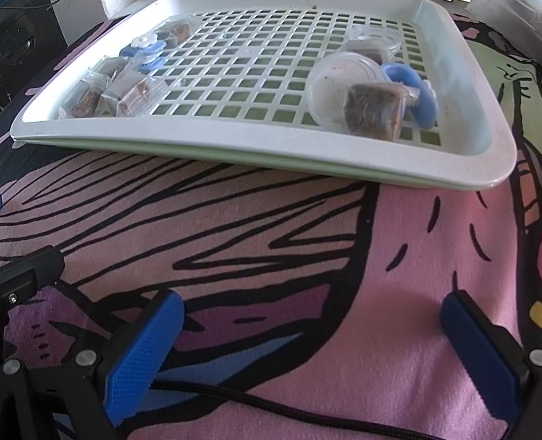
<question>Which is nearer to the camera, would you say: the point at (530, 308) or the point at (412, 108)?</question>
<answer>the point at (530, 308)</answer>
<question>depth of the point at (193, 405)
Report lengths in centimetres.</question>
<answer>9.6 cm</answer>
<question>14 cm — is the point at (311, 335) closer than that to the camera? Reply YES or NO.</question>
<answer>YES</answer>
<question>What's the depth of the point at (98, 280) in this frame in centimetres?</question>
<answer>12.9 cm</answer>
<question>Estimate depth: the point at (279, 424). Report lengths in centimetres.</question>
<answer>9.0 cm</answer>
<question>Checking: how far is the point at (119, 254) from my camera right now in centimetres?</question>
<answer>13.6 cm</answer>
